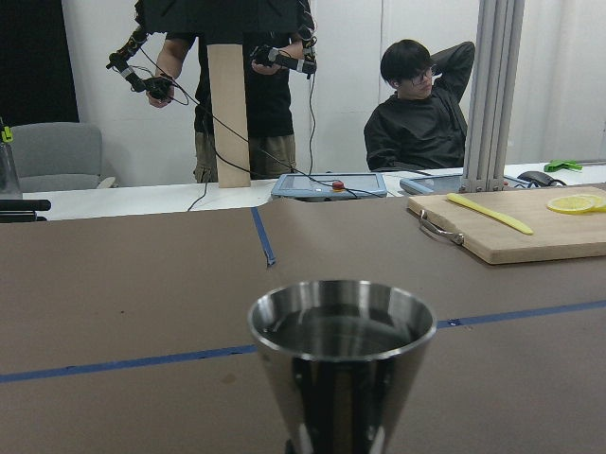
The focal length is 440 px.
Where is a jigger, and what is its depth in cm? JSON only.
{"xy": [344, 377], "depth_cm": 15.8}
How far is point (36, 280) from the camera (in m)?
0.465
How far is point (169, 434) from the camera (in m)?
0.258
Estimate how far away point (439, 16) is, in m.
2.592
